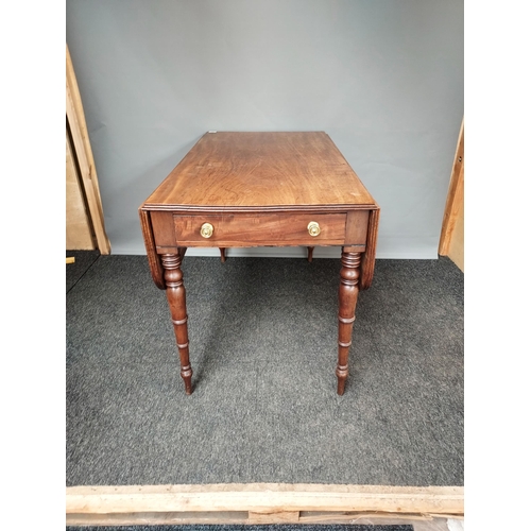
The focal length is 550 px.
End to end, the table apron spans about 0.52 m.
Relative to the camera, the mahogany table sits at a depth of 1.35 m.
The real width of the mahogany table is roughly 0.60 m.
